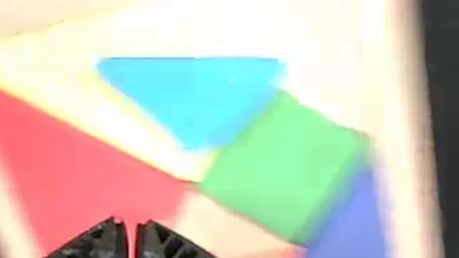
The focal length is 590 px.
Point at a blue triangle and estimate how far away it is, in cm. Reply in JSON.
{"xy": [203, 98], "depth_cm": 16.2}
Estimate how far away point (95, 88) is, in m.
0.160
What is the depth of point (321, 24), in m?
0.154
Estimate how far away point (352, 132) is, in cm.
16.8
